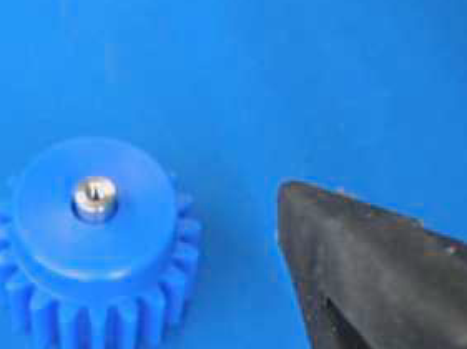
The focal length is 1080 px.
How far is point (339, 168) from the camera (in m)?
0.371
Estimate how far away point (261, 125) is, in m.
0.381
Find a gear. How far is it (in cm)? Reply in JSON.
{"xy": [95, 236], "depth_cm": 30.7}
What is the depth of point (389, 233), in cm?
12.6
